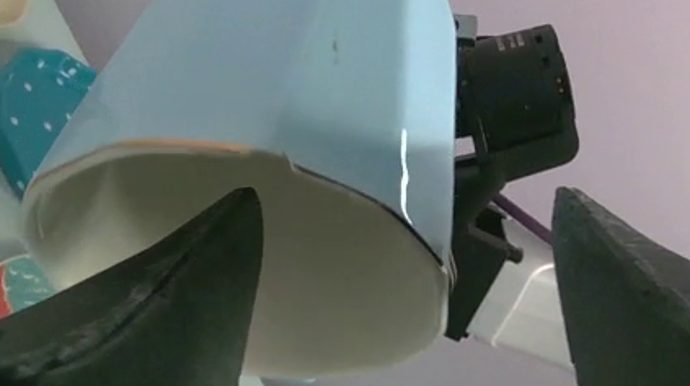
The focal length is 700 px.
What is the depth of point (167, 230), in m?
0.146
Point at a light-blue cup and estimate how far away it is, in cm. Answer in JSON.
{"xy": [278, 82], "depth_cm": 12.0}
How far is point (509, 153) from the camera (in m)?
0.342
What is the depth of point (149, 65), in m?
0.126
